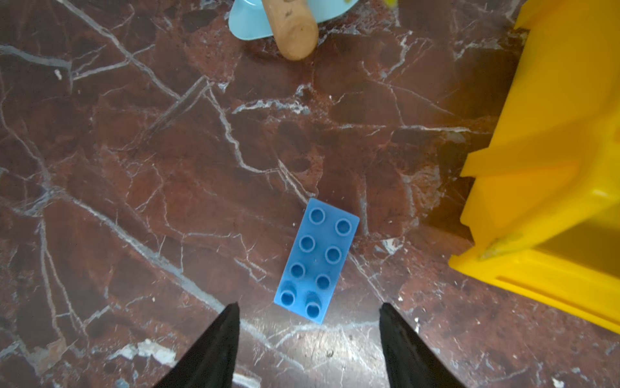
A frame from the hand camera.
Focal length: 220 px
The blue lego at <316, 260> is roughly 32 mm across.
